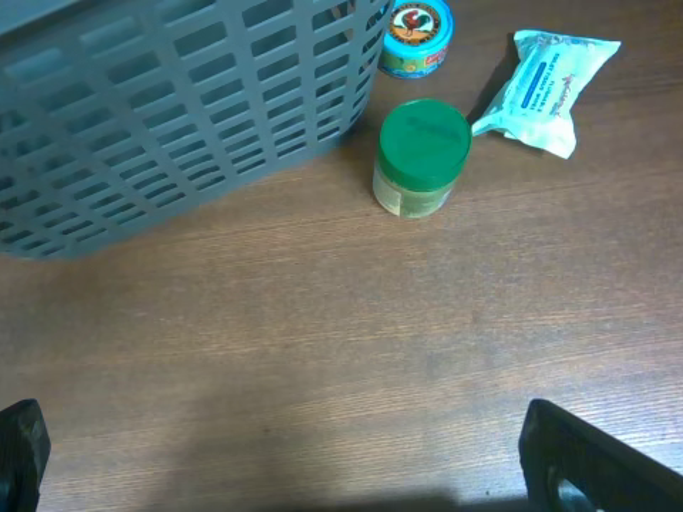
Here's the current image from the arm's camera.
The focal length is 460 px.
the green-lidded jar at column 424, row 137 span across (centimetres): 6.1
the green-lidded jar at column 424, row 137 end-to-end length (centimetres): 9.6
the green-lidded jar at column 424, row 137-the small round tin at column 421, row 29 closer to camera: green-lidded jar
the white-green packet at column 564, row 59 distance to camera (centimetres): 40.0
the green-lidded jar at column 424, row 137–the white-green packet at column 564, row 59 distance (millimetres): 177
